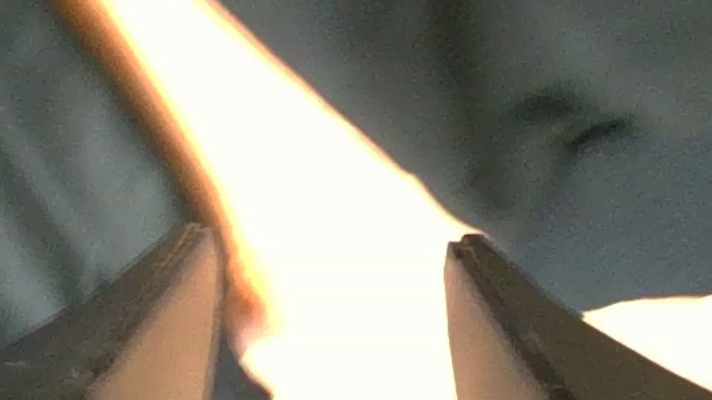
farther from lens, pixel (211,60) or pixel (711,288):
Pixel (711,288)
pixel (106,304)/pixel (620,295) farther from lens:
Pixel (620,295)
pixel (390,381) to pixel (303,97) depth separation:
8 cm
